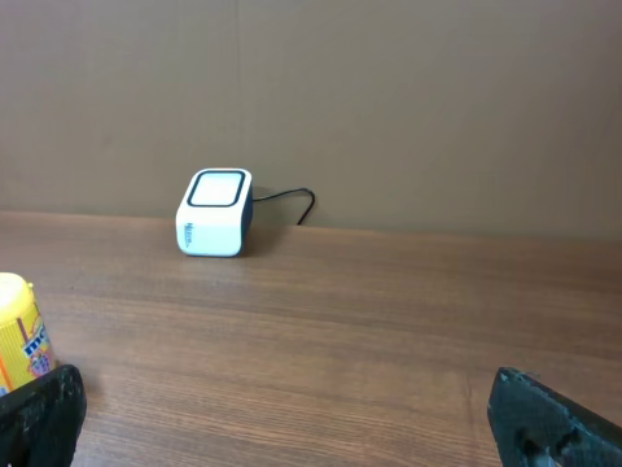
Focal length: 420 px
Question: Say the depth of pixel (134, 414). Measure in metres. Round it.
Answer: 0.32 m.

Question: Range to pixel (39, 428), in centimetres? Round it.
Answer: 8 cm.

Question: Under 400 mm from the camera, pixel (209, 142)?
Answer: Nope.

